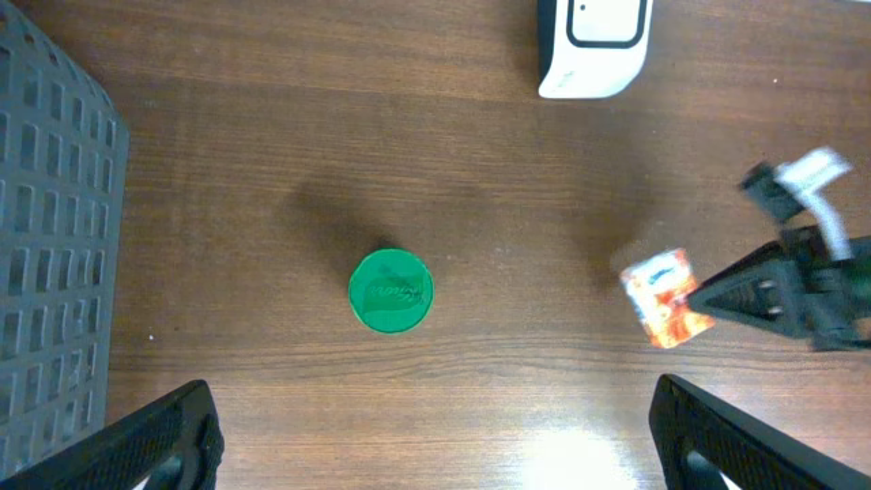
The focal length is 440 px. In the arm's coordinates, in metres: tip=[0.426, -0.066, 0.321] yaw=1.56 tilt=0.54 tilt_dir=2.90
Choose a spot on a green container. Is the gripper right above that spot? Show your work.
Green container: at (391, 290)
Going straight down, the gripper lands at: (390, 310)
Gap right in the image ≈ 0.000 m
Gap up in the image ≈ 0.015 m
Image right, in the arm's axes = (cos(yaw), sin(yaw)) = (cos(1.56), sin(1.56)) = (0.011, 1.000)
Image up, in the arm's axes = (-sin(yaw), cos(yaw)) = (-1.000, 0.011)
Move = gap right · image right + gap up · image up = 0.000 · (0.011, 1.000) + 0.015 · (-1.000, 0.011) = (-0.015, 0.000) m
New position = tip + move = (0.426, -0.066) + (-0.015, 0.000) = (0.411, -0.066) m
Length of the move = √((-0.015)² + 0.000²) = 0.015 m
Lined up (within 0.02 m)? 0.015 < 0.02, so yes
